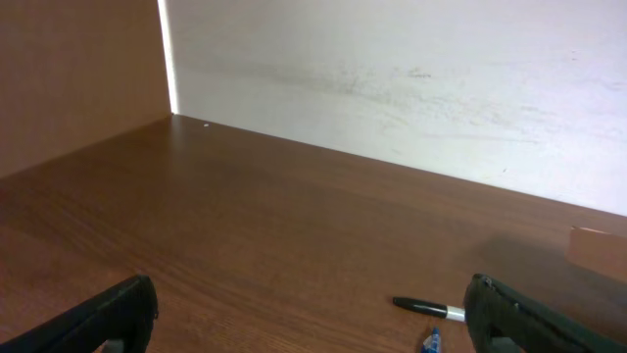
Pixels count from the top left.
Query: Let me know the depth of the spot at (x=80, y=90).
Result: 53.6 cm
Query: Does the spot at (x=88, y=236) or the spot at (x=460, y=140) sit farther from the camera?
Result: the spot at (x=460, y=140)
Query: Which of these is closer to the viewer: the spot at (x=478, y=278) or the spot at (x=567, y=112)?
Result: the spot at (x=478, y=278)
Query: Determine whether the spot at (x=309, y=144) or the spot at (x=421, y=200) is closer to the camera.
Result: the spot at (x=421, y=200)
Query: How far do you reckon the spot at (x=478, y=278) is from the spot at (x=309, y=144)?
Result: 58.6 cm
